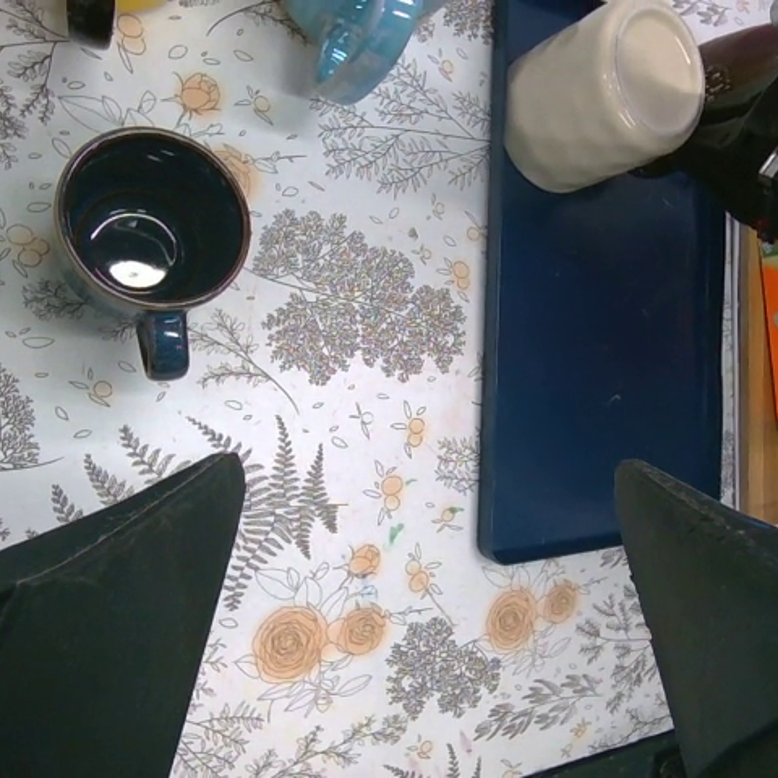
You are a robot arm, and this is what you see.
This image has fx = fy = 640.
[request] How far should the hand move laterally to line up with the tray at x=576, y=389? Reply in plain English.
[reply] 96 mm to the right to line up with the tray at x=576, y=389.
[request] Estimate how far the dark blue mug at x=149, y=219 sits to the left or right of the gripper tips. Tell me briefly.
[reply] About 126 mm to the left.
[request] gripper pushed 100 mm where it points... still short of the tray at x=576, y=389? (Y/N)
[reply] Y.
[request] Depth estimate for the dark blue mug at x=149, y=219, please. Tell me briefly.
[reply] Roughly 282 mm from the viewpoint.
